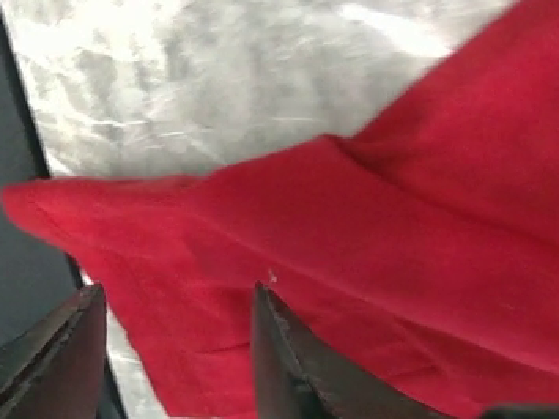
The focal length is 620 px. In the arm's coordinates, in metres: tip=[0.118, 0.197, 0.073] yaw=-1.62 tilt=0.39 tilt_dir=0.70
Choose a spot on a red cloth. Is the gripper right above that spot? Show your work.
Red cloth: at (485, 246)
Where the gripper would land: (237, 174)
Gap right in the picture ≈ 0.073 m
Gap up in the picture ≈ 0.004 m
Picture right, in the arm's axes = (cos(yaw), sin(yaw)) = (cos(-1.62), sin(-1.62)) = (-0.049, -0.999)
Picture up, in the arm's axes = (-sin(yaw), cos(yaw)) = (0.999, -0.049)
Move = gap right × picture right + gap up × picture up = 0.073 × (-0.049, -0.999) + 0.004 × (0.999, -0.049) = (0.000, -0.073) m
New position = tip + move = (0.118, 0.197) + (0.000, -0.073) = (0.118, 0.124) m
Distance to move = √(0.000² + (-0.073)²) = 0.073 m
Lined up (within 0.02 m)? 0.073 ≥ 0.02, so no
